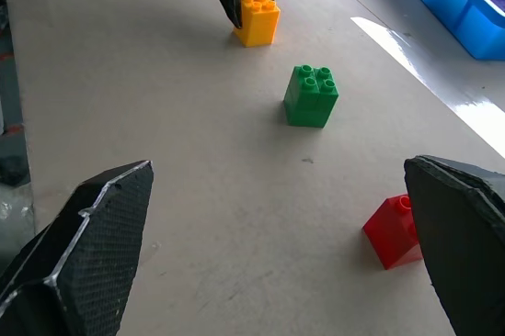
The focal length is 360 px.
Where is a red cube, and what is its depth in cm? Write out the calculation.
Location: (393, 231)
Edge pixels: (382, 202), (398, 266)
Apparent size = √((398 - 382)² + (266 - 202)²) = 66 px
Real size ≈ 3.9 cm
Distance from the camera = focal length · real size / apparent size = 360 · 3.9 / 66 = 21.3 cm
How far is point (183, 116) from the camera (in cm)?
27.9
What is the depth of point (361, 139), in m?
0.297
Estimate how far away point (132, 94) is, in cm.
28.4
